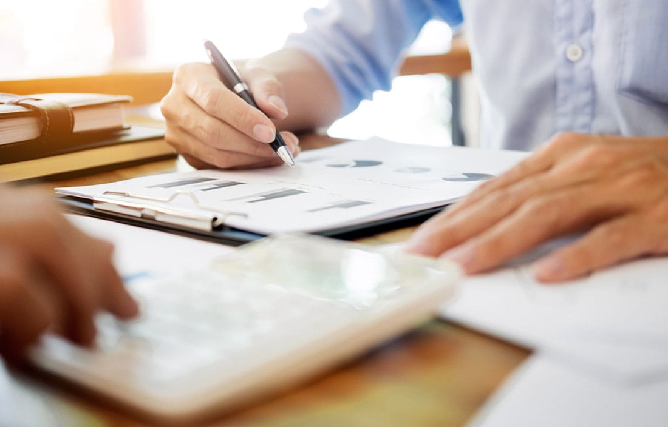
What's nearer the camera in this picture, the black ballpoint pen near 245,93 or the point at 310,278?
The point at 310,278
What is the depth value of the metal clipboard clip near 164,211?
Approximately 614 millimeters
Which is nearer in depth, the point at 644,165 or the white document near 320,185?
The point at 644,165
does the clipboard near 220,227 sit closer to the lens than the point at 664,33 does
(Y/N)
Y
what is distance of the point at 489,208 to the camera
Approximately 543 millimeters
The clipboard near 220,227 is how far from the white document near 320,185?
Approximately 123 millimeters
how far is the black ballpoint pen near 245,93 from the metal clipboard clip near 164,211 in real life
Approximately 220 millimeters
